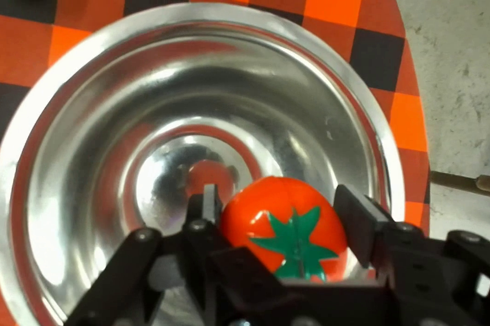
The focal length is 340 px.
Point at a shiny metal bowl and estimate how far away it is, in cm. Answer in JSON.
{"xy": [5, 175], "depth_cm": 14.7}
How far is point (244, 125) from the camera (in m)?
0.220
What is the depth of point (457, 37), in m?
1.062
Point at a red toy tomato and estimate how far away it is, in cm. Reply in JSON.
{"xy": [282, 198], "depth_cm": 14.6}
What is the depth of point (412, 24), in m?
1.034
